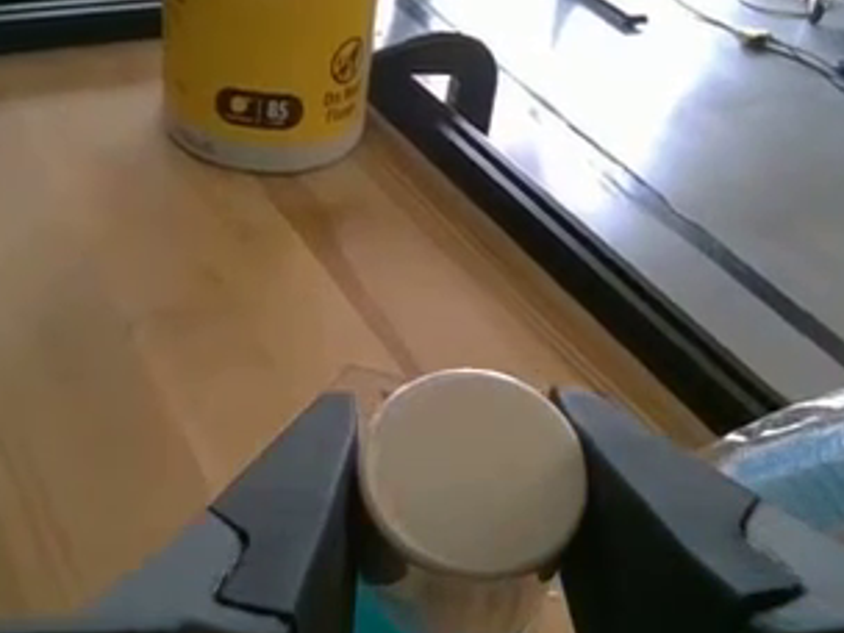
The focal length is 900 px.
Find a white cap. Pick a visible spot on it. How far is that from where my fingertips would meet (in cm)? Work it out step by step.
Where the fingertips would meet: pixel (465, 420), depth ~ 10.9 cm
White cap: pixel (476, 490), depth ~ 8.4 cm
Ahead = object depth - fingertip depth = 8.4 - 10.9 = -2.5 cm
Right of the fingertips ~ -0.1 cm
Down from the fingertips ~ 0.2 cm
Distance = sqrt(ahead**2 + right**2 + down**2) = sqrt((-2.5)**2 + (-0.1)**2 + 0.2**2) = 2.5 cm
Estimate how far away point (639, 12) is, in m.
3.048
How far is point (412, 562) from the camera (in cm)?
8.2
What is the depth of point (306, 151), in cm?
43.9
